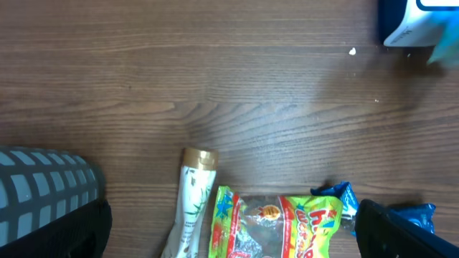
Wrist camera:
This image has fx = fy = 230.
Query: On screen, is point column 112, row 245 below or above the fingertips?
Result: below
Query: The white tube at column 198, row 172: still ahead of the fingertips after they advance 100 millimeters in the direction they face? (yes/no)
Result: yes
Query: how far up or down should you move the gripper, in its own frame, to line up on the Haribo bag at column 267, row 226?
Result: 178 millimeters down
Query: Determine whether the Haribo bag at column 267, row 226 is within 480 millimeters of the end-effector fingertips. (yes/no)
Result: yes
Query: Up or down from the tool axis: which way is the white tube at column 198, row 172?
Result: down
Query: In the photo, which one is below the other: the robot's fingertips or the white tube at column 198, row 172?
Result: the robot's fingertips
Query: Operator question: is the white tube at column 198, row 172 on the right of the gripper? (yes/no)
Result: no
